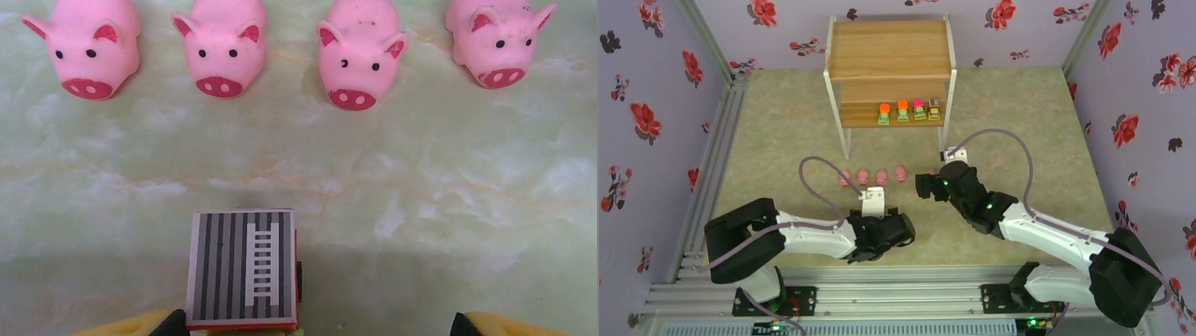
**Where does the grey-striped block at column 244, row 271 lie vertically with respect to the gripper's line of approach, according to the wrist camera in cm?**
Up 0.8 centimeters

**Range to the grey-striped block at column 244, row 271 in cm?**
About 9.4 centimeters

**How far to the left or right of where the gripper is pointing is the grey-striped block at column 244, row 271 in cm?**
Left 1.9 centimeters

